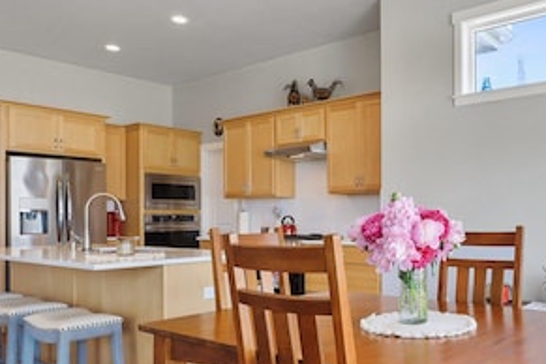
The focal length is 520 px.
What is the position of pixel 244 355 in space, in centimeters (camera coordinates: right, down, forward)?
(-6, 44, 135)

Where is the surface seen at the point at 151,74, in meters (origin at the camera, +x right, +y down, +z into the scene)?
(-1.43, -1.32, 7.22)

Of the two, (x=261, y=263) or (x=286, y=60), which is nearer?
(x=261, y=263)

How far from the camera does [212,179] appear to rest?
7.16 meters

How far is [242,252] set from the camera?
1341 mm

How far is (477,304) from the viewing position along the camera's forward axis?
6.69 ft

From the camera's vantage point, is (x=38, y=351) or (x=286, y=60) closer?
(x=38, y=351)

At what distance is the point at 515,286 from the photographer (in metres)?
1.92

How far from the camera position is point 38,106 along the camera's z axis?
6.27m

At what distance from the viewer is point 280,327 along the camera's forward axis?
48.6 inches

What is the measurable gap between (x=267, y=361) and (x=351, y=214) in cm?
406

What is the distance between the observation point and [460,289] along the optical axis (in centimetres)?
214

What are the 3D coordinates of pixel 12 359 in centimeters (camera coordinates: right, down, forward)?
(-142, 102, 331)

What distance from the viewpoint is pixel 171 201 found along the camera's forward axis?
6.80 meters

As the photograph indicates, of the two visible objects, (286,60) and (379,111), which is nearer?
(379,111)

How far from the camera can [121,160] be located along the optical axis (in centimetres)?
682

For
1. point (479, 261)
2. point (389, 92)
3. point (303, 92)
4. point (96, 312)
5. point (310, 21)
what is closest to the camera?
point (479, 261)

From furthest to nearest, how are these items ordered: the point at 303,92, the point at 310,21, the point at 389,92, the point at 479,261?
1. the point at 303,92
2. the point at 310,21
3. the point at 389,92
4. the point at 479,261

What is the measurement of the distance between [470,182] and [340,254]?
282 centimetres

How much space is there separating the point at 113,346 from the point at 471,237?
199 cm

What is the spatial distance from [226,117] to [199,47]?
112 centimetres

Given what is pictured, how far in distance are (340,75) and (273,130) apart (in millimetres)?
900

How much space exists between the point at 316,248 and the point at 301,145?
418 cm
